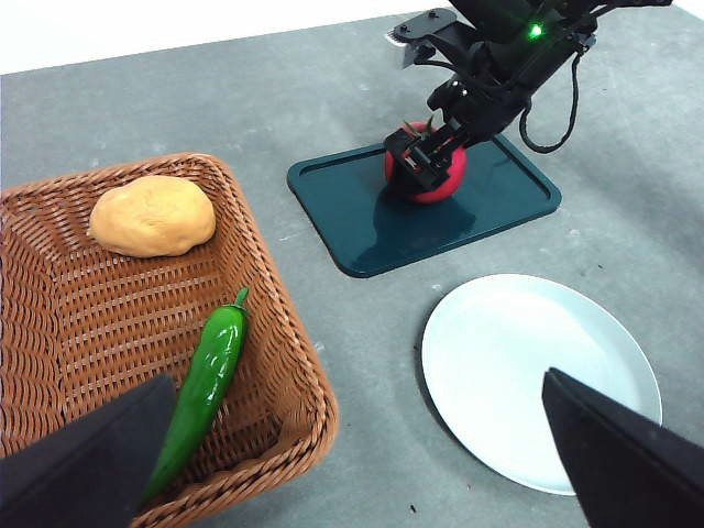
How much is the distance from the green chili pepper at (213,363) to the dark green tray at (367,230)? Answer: About 209 millimeters.
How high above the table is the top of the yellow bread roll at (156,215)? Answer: About 77 millimeters.
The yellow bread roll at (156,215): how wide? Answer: About 65 millimeters.
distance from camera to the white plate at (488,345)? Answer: About 418 millimeters.
